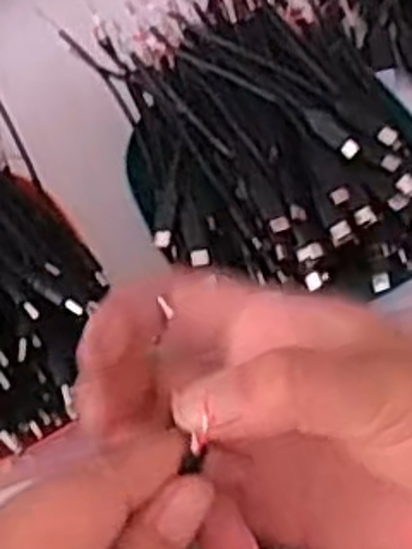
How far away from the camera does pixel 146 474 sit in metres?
0.245

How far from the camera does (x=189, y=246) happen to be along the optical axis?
42.0cm

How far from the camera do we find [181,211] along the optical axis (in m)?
0.429

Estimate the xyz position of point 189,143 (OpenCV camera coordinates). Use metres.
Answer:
(-0.007, -0.058, 0.444)

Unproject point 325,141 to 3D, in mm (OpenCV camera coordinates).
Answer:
(50, -55, 422)

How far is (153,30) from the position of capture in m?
0.470

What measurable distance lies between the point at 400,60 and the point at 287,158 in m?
0.133

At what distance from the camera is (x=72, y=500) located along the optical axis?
0.774 ft

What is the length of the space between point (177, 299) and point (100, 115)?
226mm

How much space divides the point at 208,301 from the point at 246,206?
0.130m

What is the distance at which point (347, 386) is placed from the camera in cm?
24.6

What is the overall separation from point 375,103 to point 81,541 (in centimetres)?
28.3

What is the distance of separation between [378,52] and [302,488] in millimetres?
290

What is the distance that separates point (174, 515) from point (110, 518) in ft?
0.064

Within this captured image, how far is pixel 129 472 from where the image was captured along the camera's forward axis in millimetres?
242

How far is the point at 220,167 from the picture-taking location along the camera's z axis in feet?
1.425

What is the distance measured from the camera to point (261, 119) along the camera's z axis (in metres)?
0.436

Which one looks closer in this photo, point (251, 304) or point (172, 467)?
point (172, 467)

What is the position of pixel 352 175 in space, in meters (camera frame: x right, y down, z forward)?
(0.060, -0.040, 0.415)
